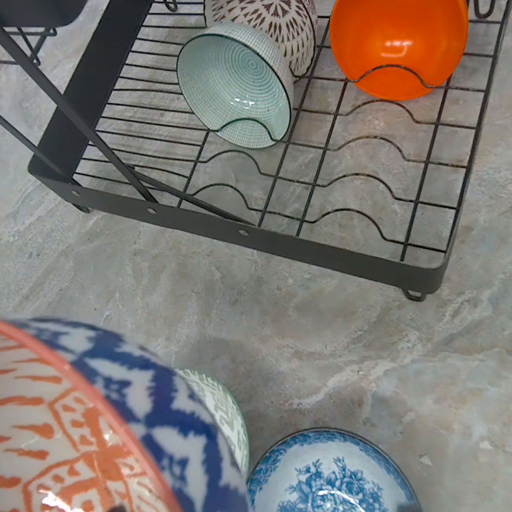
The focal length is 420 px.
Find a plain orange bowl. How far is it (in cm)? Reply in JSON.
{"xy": [397, 22], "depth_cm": 36.0}
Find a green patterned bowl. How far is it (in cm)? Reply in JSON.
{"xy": [234, 74], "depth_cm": 40.1}
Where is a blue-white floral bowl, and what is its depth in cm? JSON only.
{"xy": [330, 488], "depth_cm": 31.2}
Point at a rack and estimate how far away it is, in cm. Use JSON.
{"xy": [347, 200], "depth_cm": 38.8}
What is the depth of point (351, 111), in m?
0.393
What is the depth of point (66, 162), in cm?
46.3
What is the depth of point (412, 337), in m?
0.337
